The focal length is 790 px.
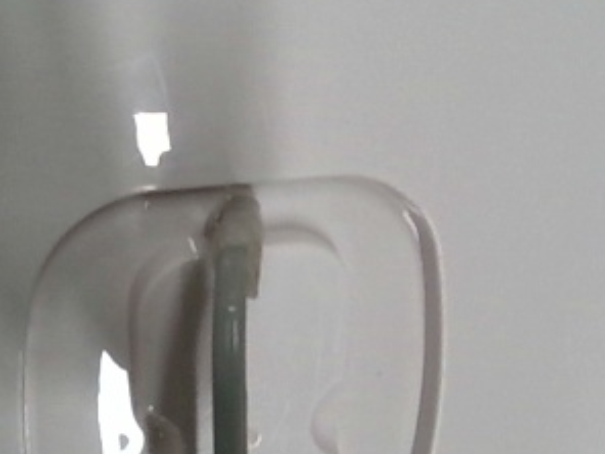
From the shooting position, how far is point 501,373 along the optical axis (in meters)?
0.22

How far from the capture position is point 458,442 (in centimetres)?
22.4

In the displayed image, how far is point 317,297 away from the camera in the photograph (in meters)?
0.20

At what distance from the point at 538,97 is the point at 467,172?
0.03m

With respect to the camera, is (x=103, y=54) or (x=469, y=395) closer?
(x=103, y=54)

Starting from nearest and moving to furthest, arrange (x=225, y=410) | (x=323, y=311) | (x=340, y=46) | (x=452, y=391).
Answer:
(x=225, y=410) → (x=340, y=46) → (x=323, y=311) → (x=452, y=391)

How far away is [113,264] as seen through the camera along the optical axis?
0.17m

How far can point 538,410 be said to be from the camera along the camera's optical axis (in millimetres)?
225

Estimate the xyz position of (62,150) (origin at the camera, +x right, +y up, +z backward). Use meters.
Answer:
(-0.050, 0.016, -0.163)

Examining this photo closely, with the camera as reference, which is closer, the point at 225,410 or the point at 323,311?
the point at 225,410

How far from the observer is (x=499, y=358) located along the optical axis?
0.716ft

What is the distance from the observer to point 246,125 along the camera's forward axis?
0.17 m

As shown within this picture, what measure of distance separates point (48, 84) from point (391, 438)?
0.426 feet

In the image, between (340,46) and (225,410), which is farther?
(340,46)

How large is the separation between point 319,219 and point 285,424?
0.182 ft

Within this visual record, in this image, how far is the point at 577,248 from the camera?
21.2cm

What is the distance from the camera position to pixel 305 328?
0.647ft

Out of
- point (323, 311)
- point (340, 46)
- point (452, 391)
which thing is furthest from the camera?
point (452, 391)

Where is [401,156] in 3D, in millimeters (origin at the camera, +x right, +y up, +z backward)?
(24, 17, -192)

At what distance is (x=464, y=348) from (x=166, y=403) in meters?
0.08

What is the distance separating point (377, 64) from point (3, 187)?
8.6 cm

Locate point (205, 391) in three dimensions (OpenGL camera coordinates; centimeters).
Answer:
(-2.3, -3.8, -18.3)

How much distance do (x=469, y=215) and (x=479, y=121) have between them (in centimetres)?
2.4
